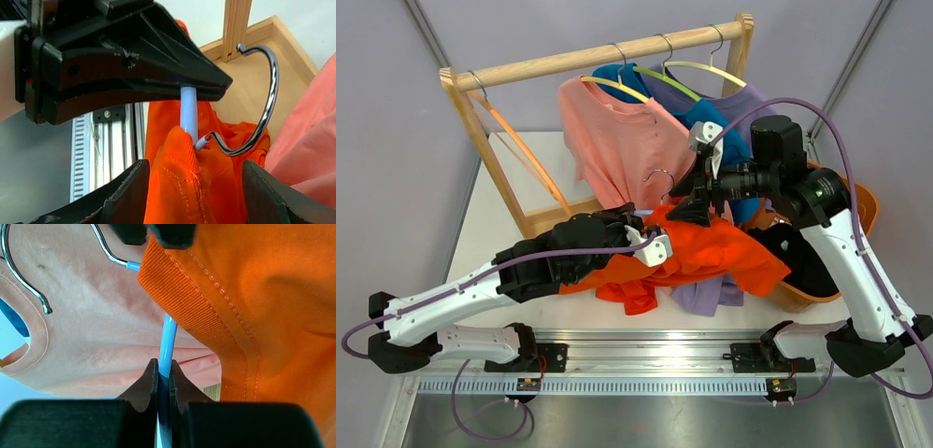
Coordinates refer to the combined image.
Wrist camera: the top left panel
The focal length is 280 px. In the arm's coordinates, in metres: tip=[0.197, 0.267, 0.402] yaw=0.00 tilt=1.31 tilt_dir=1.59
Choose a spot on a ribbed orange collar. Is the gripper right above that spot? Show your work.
Ribbed orange collar: at (182, 220)
Spot straight below the gripper: (195, 166)
Gap right in the picture ≈ -0.007 m
Gap up in the picture ≈ -0.027 m
Picture right, in the arm's axes = (cos(yaw), sin(yaw)) = (cos(0.00), sin(0.00)) = (1.000, 0.000)
Picture up, in the arm's axes = (-sin(yaw), cos(yaw)) = (0.000, 1.000)
Move = gap right * picture right + gap up * picture up = -0.007 * (1.000, 0.000) + (-0.027) * (0.000, 1.000) = (-0.007, -0.027) m
New position = tip + move = (0.197, 0.267) + (-0.007, -0.027) = (0.190, 0.240) m
Length of the move = sqrt((-0.007)^2 + (-0.027)^2) = 0.028 m
Lined up (within 0.02 m)? 0.028 >= 0.02, so no
